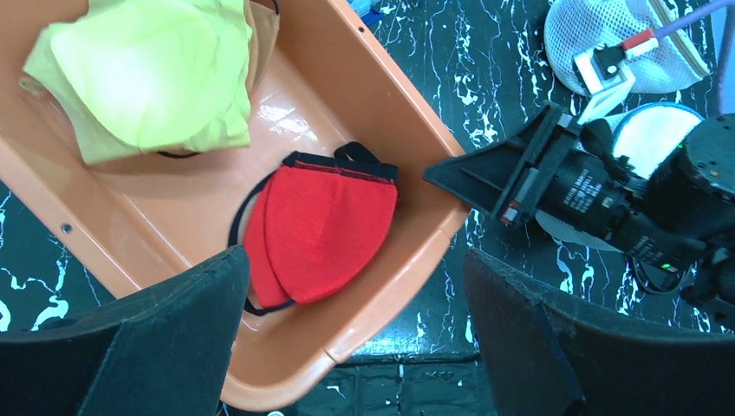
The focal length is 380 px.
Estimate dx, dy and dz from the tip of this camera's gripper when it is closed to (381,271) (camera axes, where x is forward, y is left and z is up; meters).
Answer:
(0.176, -0.021, -0.034)

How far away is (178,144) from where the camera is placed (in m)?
0.29

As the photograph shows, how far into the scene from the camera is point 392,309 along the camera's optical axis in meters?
0.30

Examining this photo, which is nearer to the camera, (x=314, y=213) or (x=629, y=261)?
(x=314, y=213)

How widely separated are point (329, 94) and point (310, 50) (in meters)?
0.05

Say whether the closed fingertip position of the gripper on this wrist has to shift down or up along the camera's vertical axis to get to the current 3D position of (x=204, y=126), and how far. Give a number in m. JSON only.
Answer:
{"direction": "up", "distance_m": 0.086}

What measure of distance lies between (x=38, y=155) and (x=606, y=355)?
32.9 cm

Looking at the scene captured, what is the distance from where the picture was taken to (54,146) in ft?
0.95

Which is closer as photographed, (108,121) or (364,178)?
(108,121)

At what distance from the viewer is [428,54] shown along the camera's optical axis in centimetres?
47.7

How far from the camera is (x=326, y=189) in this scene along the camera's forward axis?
361 mm

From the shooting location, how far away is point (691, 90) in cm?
63.7

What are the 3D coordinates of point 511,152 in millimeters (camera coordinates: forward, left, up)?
(308, -125, 48)

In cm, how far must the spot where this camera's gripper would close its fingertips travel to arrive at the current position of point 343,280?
19.2

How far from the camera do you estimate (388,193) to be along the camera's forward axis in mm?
356

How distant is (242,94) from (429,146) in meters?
0.18

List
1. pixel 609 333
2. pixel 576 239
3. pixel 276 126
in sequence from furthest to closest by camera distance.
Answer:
pixel 576 239
pixel 276 126
pixel 609 333

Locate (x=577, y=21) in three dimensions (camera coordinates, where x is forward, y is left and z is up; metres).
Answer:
(0.489, -0.287, 0.252)

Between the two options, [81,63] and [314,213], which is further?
[314,213]

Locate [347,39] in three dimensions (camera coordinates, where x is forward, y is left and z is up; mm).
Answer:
(327, 11, 151)

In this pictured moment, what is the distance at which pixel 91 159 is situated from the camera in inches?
11.89

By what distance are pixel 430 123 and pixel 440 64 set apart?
182 mm

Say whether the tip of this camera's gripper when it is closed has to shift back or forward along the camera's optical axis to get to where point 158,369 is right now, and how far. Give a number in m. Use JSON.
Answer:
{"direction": "back", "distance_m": 0.067}

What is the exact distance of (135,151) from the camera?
0.972 ft

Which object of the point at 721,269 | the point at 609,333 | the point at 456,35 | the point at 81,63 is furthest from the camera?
the point at 456,35

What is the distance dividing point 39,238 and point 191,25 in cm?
22.6

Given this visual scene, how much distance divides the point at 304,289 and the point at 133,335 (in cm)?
26.5
